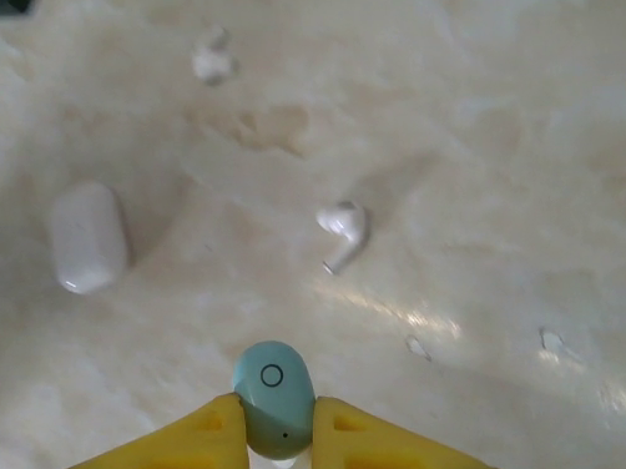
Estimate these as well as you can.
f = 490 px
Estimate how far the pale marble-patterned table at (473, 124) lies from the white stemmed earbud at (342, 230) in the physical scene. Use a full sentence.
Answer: The actual distance between the white stemmed earbud at (342, 230) and the pale marble-patterned table is close to 7.4 centimetres.
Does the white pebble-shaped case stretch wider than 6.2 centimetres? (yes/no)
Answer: No.
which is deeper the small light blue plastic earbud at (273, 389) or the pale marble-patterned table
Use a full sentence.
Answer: Between the small light blue plastic earbud at (273, 389) and the pale marble-patterned table, the one lying at greater depth is the pale marble-patterned table.
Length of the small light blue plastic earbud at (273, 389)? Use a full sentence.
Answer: Lengthwise, the small light blue plastic earbud at (273, 389) comes in at around 2.2 centimetres.
